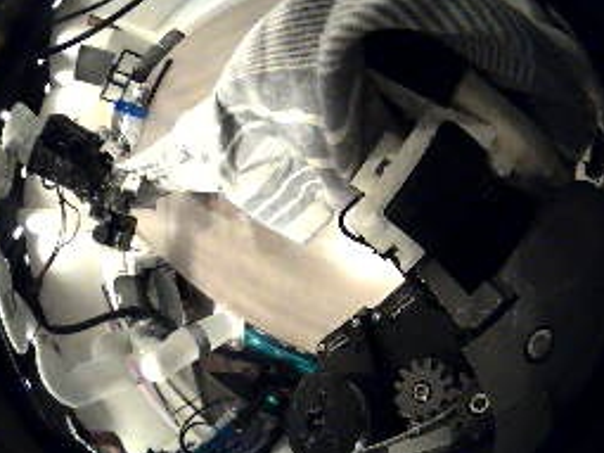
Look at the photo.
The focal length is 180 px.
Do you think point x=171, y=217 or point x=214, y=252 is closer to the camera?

Point x=214, y=252.

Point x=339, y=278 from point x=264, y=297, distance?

6.9 inches.

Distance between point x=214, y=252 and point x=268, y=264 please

6.7 inches.

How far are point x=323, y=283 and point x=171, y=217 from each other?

21.0 inches.

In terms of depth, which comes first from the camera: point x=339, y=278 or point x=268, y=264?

Point x=339, y=278.

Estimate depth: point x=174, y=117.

20.8 inches.

